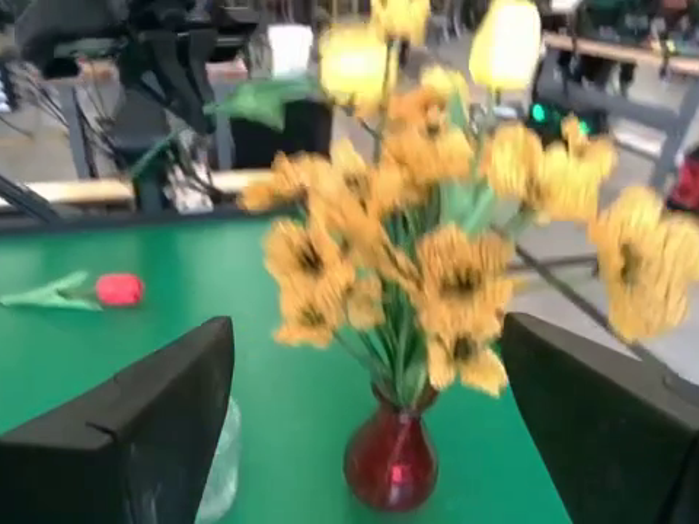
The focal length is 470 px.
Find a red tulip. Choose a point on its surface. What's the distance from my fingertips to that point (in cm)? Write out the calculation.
Where the fingertips would meet: pixel (361, 339), depth ≈ 10.9 cm
Red tulip: pixel (118, 288), depth ≈ 53.9 cm
Forward = object depth - fingertip depth = 53.9 - 10.9 = 43.0 cm
Right of the fingertips ≈ -23.6 cm
Down from the fingertips ≈ 1.6 cm
Straight-line distance = √(forward² + right² + down²) = √(43.0² + (-23.6)² + 1.6²) = 49.1 cm
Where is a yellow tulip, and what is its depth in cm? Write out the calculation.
Location: (507, 42)
Opposite edges: (472, 45), (540, 45)
Span in the image = 540 - 472 = 68 px
True span ≈ 3.3 cm
Distance from the camera = focal length × true span / span in the image = 470 × 3.3 / 68 = 22.8 cm
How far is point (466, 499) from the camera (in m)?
0.366
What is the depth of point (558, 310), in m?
2.074
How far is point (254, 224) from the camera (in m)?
0.735
